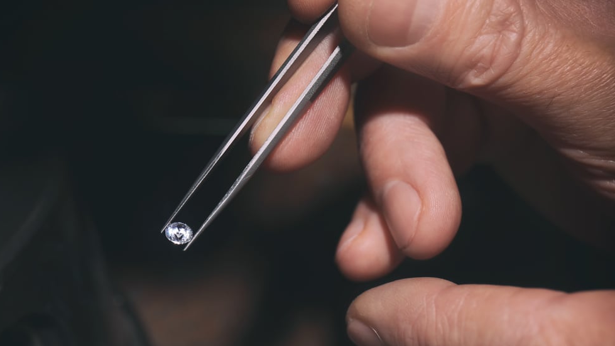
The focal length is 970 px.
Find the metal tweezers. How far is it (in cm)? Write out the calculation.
Position in the image: (265, 101)
Endpoints: (185, 248), (337, 5)
Size in the image = √((337 − 185)² + (248 − 5)²) = 287 px
True size ≈ 5.2 cm
Depth = focal length × true size ÷ size in the image = 970 × 5.2 ÷ 287 = 17.6 cm
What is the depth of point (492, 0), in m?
0.160
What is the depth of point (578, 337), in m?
0.148
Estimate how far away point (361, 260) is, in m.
0.197
